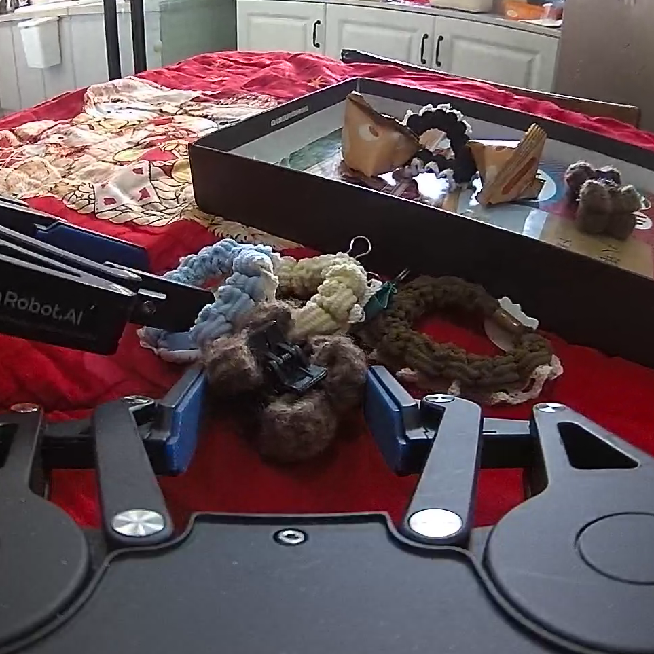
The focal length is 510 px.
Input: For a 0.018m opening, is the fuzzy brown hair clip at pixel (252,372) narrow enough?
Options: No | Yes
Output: No
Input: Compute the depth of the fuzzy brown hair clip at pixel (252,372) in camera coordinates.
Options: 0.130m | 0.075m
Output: 0.130m
